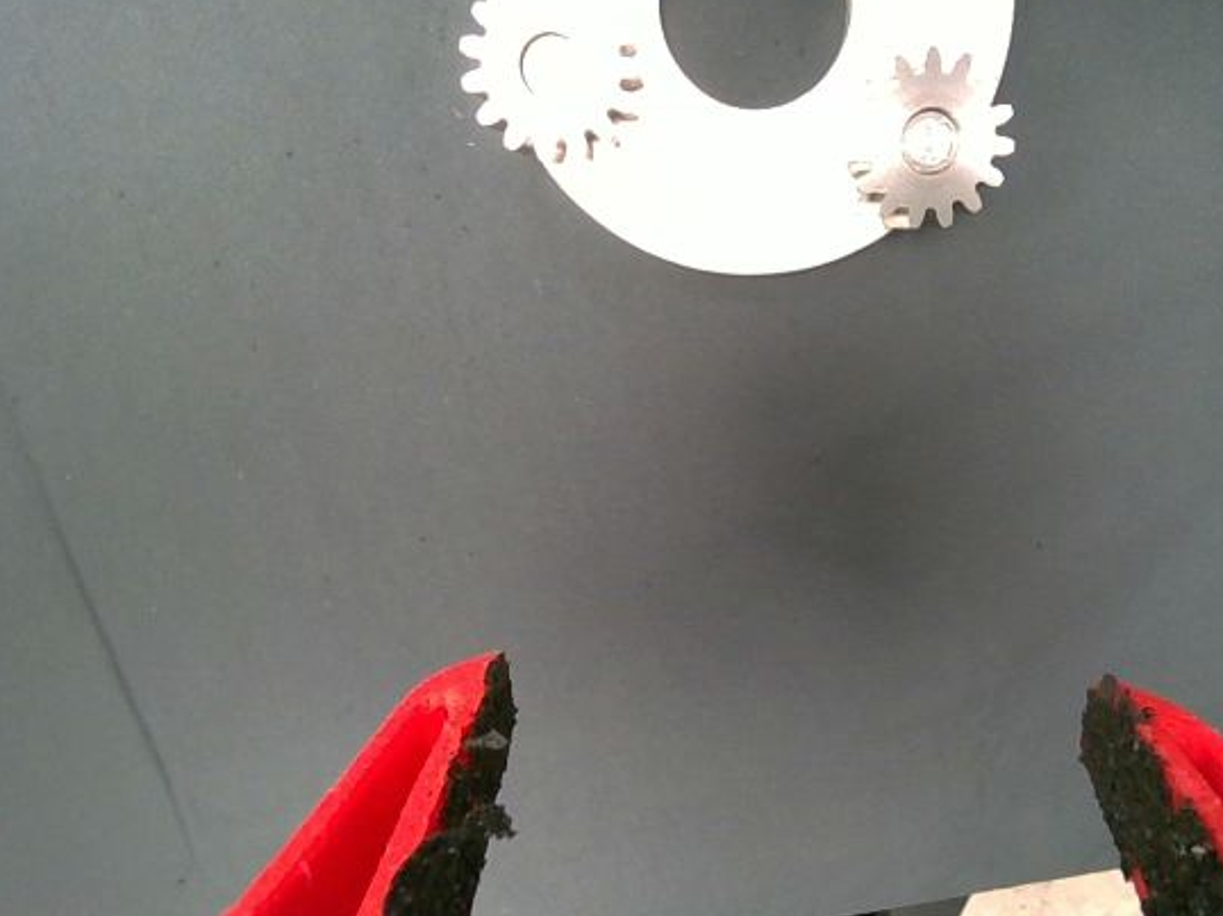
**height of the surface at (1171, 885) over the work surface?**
approx. 20.8 centimeters

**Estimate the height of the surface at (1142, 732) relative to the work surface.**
approx. 19.7 centimeters

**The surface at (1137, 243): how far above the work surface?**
approx. 0.0 centimeters

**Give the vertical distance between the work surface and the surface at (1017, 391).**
approx. 0.0 centimeters

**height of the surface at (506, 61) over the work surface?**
approx. 2.1 centimeters

